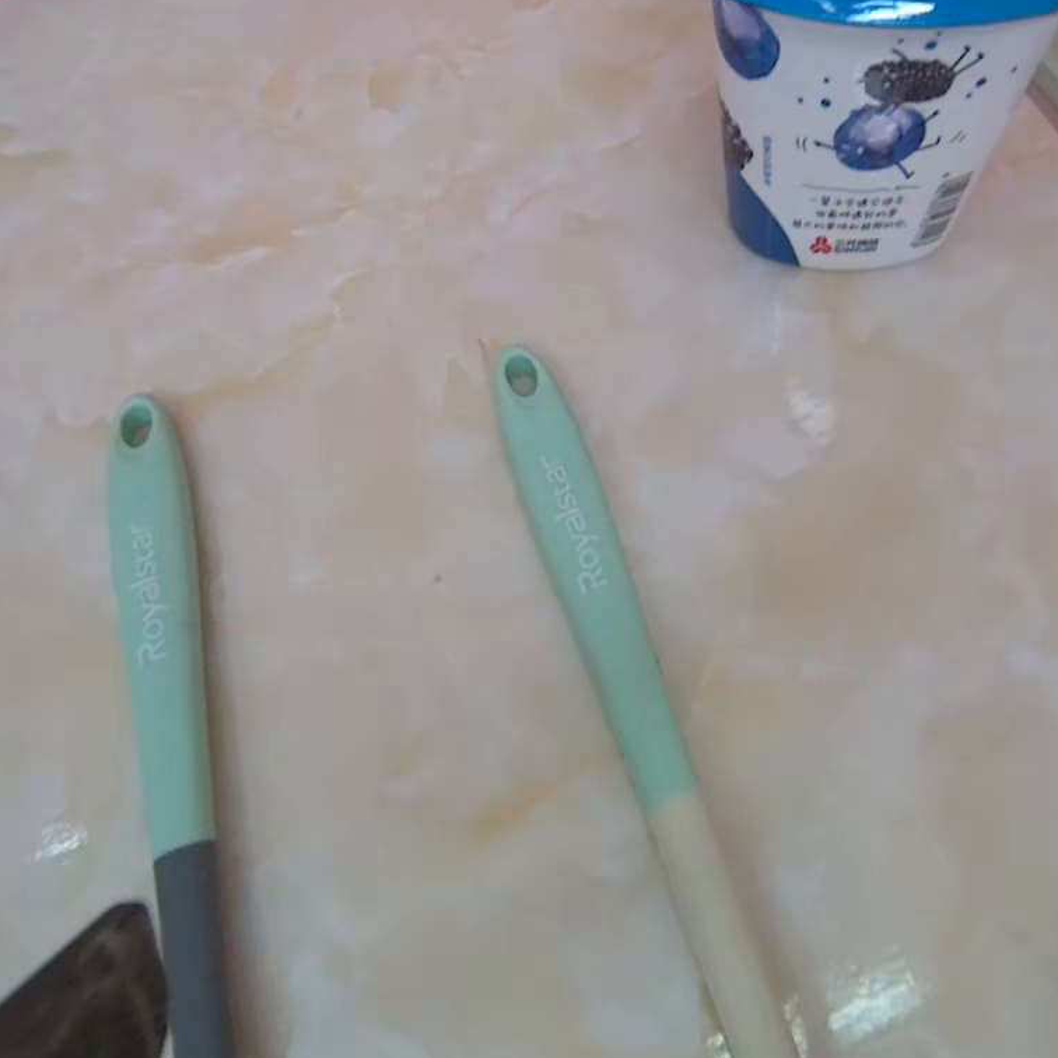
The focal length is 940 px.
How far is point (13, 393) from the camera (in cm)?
26.0
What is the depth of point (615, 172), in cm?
29.4
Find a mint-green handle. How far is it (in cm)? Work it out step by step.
Position in the image: (550, 465)
Opposite edges: (510, 349), (669, 799)
Span in the image = sqrt((669 - 510)^2 + (799 - 349)^2) = 477 px
True span ≈ 11.4 cm
Depth = focal length * true span / span in the image = 940 * 11.4 / 477 = 22.5 cm
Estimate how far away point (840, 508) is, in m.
0.23
